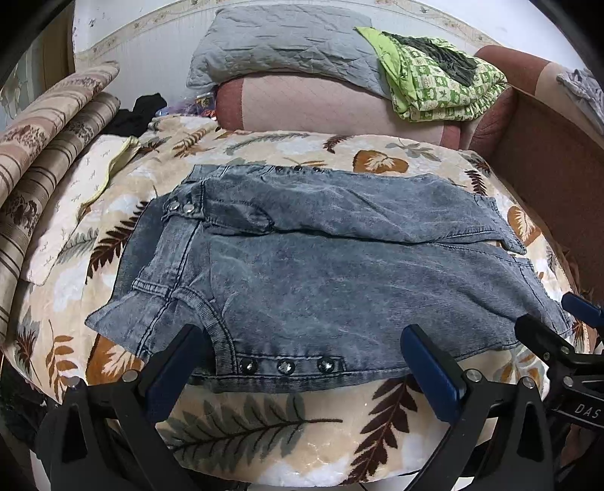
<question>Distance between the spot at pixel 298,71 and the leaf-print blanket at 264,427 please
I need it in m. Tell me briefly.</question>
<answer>0.760 meters</answer>
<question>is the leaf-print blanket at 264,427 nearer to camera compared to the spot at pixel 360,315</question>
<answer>yep</answer>
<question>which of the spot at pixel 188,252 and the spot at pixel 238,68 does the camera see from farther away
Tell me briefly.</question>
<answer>The spot at pixel 238,68 is further away.</answer>
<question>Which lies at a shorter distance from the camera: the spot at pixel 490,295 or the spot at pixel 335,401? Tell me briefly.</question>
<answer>The spot at pixel 335,401 is the nearer one.</answer>
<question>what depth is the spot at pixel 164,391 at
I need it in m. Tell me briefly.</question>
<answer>That's 0.066 meters.</answer>
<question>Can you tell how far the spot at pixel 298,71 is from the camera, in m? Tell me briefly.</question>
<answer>That's 0.504 meters.</answer>
